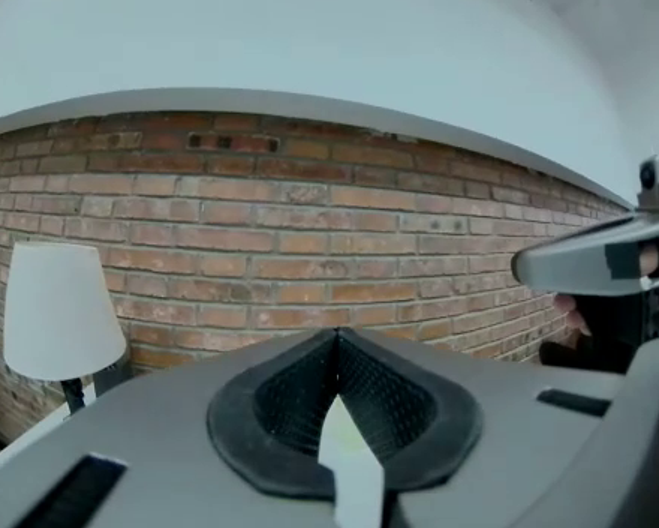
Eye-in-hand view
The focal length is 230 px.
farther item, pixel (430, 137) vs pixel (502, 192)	pixel (502, 192)
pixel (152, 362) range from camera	18 in
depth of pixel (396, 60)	15 in
